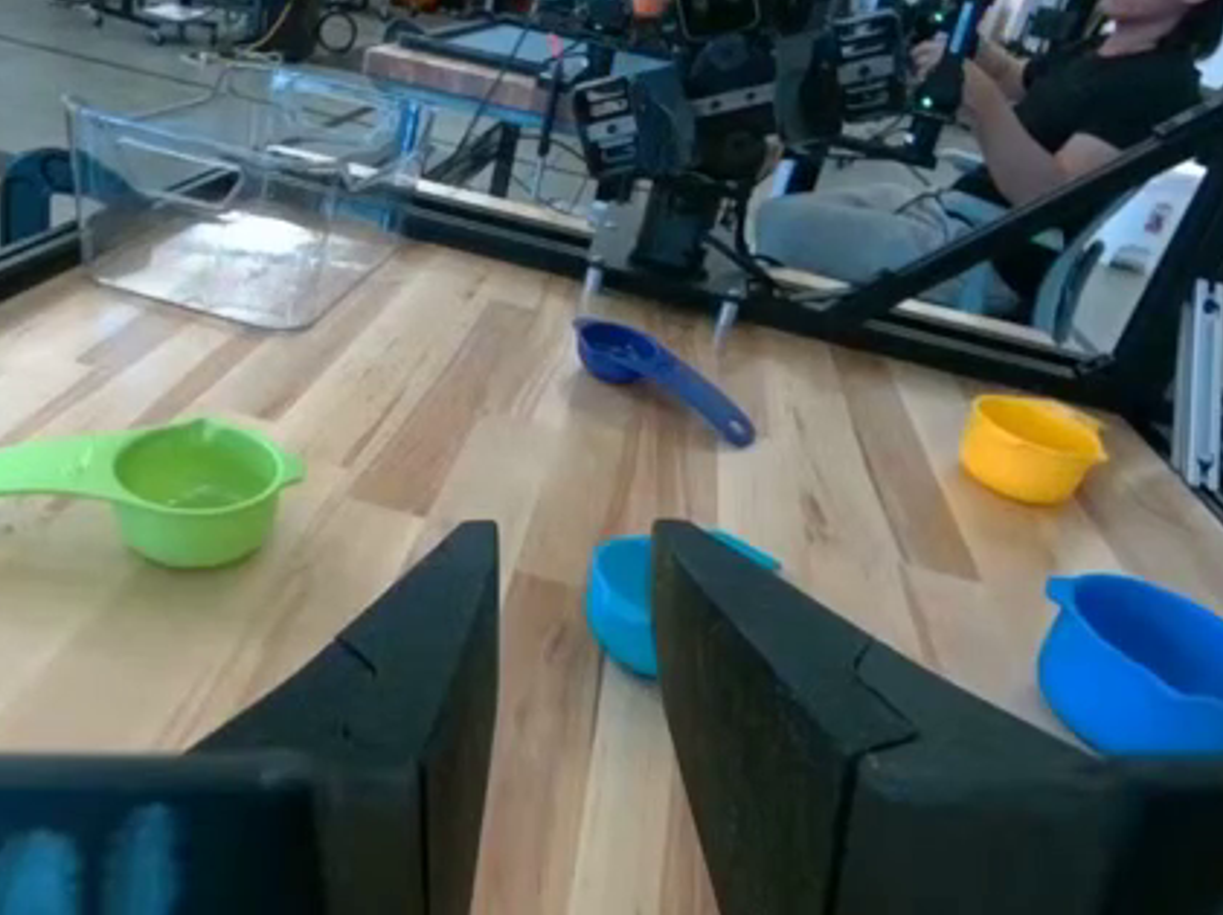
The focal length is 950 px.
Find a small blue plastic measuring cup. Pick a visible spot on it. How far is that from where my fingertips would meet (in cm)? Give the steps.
Where the fingertips would meet: at (588, 568), depth ≈ 11.0 cm
Small blue plastic measuring cup: at (626, 355), depth ≈ 57.2 cm
Ahead = object depth - fingertip depth = 57.2 - 11.0 = 46.2 cm
Right of the fingertips ≈ 6.6 cm
Down from the fingertips ≈ -4.8 cm
Total distance = √(ahead² + right² + down²) = √(46.2² + 6.6² + (-4.8)²) = 46.9 cm
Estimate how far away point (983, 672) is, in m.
0.39
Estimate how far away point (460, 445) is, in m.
0.48
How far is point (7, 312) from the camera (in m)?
0.52
